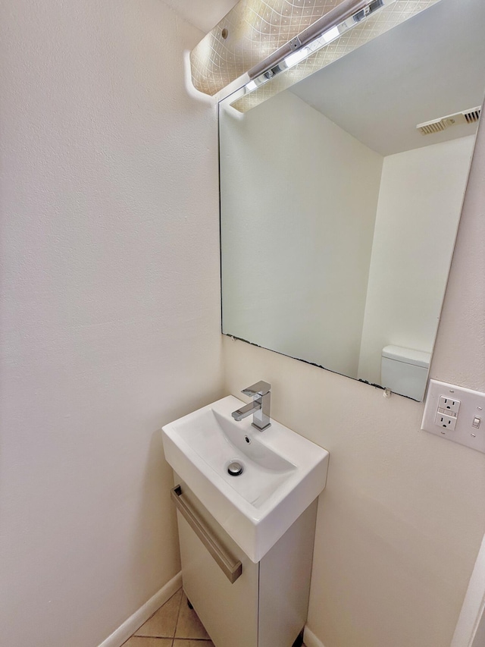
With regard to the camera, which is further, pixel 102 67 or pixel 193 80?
pixel 193 80

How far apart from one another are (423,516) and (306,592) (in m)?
0.69

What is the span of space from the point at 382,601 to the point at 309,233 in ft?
4.38

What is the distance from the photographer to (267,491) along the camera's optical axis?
902 mm

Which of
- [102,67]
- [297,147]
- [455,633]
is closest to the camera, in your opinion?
[455,633]

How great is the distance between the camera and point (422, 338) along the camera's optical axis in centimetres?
75

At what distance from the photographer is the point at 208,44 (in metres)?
0.85

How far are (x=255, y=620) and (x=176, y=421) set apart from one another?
2.12 feet

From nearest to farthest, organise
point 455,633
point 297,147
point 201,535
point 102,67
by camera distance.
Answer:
point 455,633 < point 102,67 < point 201,535 < point 297,147

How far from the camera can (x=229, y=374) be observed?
1277 millimetres

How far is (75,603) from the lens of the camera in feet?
3.16

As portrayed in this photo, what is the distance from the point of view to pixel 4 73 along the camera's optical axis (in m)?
0.63

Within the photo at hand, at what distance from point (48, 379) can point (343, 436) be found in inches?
36.2

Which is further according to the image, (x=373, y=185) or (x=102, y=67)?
(x=373, y=185)

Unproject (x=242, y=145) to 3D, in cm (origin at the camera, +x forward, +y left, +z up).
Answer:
(111, 0, 73)

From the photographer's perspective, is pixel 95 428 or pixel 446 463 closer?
pixel 446 463

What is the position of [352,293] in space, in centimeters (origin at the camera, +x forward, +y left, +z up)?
(114, -46, 13)

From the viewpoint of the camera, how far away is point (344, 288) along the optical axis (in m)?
1.17

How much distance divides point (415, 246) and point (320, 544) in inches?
43.8

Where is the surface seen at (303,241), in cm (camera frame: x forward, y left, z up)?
(122, -28, 37)

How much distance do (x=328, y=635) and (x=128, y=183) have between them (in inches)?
70.6

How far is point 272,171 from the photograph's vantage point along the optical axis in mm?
1168

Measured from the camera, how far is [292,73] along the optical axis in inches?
37.2
